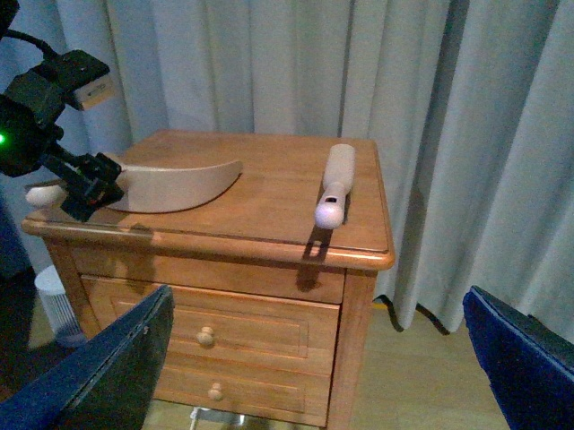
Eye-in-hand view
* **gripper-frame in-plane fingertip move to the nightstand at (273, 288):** left by 2.6 cm and down by 24.0 cm
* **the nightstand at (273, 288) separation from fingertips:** 36.9 cm
